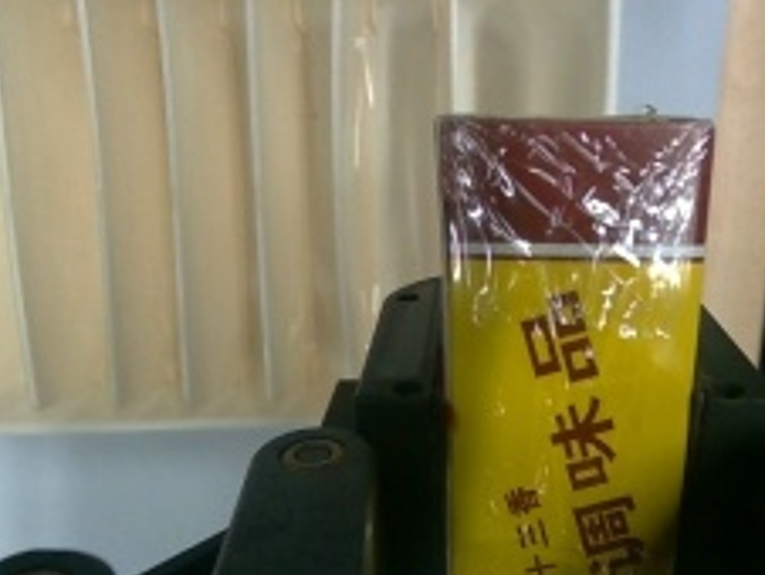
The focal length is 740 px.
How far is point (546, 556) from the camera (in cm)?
8.0
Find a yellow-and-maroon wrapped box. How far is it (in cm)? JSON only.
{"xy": [573, 404], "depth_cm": 7.6}
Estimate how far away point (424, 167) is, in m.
0.267
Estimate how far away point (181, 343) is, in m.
0.240
